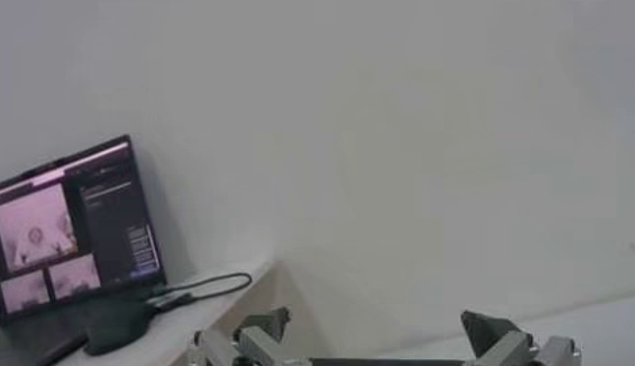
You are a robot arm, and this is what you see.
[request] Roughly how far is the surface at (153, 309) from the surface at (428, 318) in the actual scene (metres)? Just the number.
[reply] 0.397
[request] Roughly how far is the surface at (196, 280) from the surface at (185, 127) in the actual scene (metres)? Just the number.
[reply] 0.247
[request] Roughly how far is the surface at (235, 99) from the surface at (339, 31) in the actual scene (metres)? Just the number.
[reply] 0.193
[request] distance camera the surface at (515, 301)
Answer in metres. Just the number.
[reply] 0.632
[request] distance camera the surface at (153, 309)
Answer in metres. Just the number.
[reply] 0.573
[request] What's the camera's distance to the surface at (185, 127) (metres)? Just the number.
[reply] 0.751
